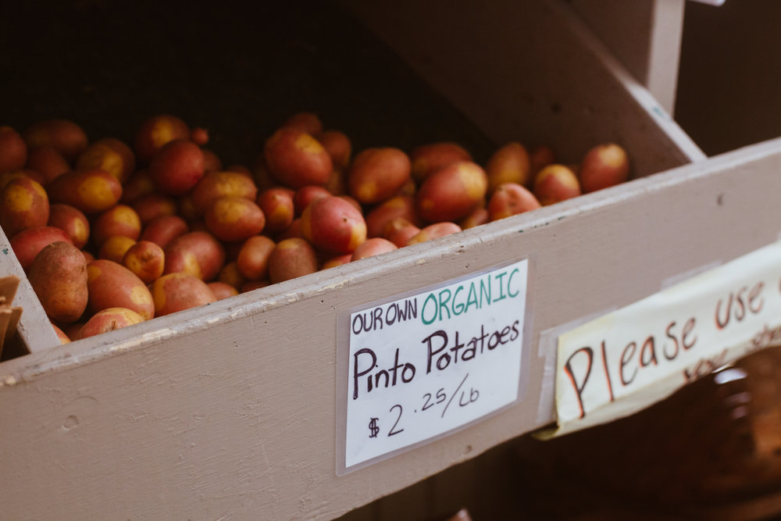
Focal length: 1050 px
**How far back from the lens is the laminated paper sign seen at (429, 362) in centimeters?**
about 94.4 cm

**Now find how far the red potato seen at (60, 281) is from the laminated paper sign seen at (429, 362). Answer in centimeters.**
about 32.5 cm

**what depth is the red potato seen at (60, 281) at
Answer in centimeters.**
about 88.2 cm

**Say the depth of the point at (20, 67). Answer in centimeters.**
about 120.3 cm

